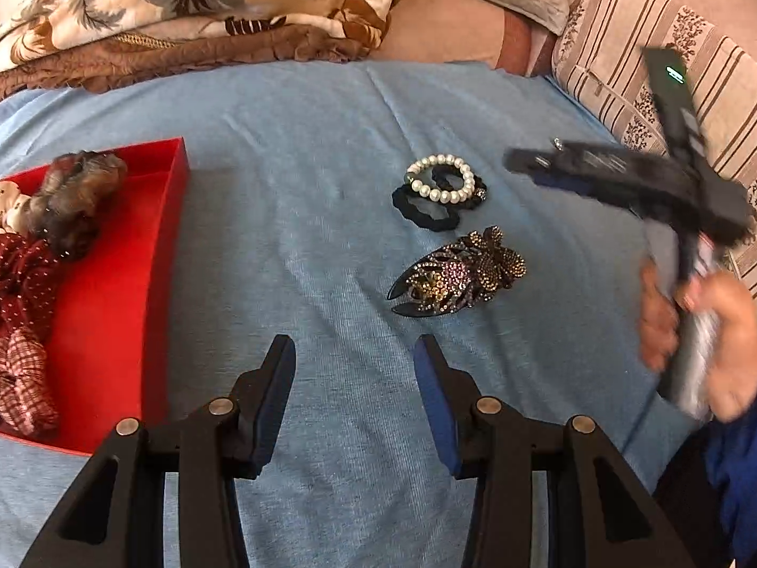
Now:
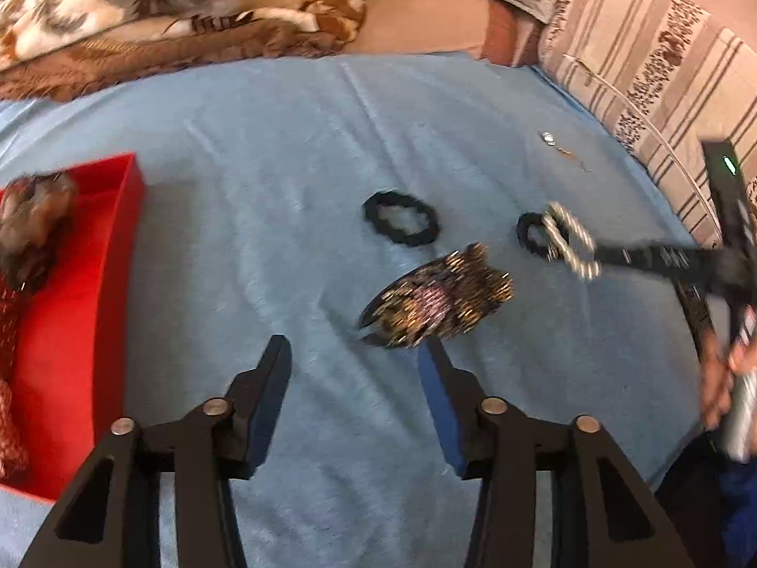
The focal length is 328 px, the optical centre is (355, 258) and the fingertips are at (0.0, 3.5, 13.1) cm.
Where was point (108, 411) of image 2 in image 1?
[149, 373]
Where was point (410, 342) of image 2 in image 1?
[436, 310]
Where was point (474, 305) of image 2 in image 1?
[492, 277]
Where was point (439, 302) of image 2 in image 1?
[461, 274]
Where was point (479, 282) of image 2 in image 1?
[496, 259]
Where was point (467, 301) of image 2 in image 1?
[485, 273]
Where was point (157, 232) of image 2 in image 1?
[201, 213]
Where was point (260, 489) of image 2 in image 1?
[296, 442]
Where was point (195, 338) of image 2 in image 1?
[239, 306]
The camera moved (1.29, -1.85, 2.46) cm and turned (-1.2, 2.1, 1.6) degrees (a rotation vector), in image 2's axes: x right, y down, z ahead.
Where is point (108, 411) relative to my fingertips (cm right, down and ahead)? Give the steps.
In image 1: (149, 373)
Lens distortion: too large to triangulate
Estimated depth ≈ 11.3 cm
Right of the camera ≈ -12.1 cm
Down from the camera ≈ 7.5 cm
From the fingertips = (right, down, depth) − fingertips = (-12.1, 7.5, 11.3) − (0.0, 3.5, 13.1) = (-12.1, 4.0, -1.8) cm
Would the fingertips close on that exact spot? no
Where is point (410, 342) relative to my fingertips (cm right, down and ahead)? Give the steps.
In image 1: (436, 310)
Lens distortion: small
Corrected for the turn = (436, 310) rotated by (1.2, -2.1, -1.6) degrees = (424, 300)
Parallax in y = 300 − 342 = -42 px
Pixels from centre = 300 − 258 = 42 px
Depth = (focal length × move down − pixels from centre × move ahead) ÷ parallax = (328 × (-1.85) − 42 × 2.46) ÷ (-42) = (-606.8 − 103.32) ÷ (-42) = -710.12 ÷ (-42) = 16.9 cm
Right of the camera ≈ 2.9 cm
Down from the camera ≈ 4.5 cm
From the fingertips = (right, down, depth) − fingertips = (2.9, 4.5, 16.9) − (0.0, 3.5, 13.1) = (2.9, 1.0, 3.8) cm
Would the fingertips close on that exact spot? no
